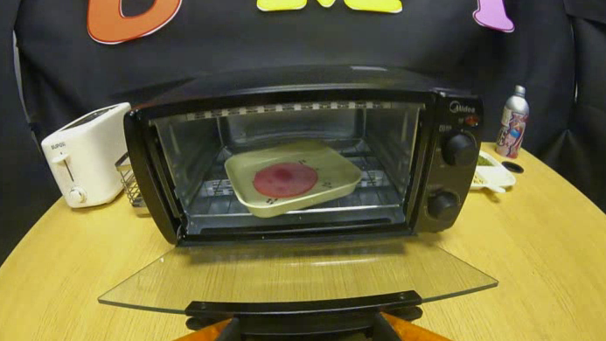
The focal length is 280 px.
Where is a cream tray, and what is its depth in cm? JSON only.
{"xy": [332, 166], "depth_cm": 31.7}
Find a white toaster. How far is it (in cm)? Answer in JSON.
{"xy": [88, 156], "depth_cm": 32.2}
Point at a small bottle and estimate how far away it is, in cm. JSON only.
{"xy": [511, 121], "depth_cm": 42.4}
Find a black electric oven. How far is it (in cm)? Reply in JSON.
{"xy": [453, 147], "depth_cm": 21.3}
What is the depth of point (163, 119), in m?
0.198
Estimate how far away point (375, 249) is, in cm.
28.9
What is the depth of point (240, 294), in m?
0.245
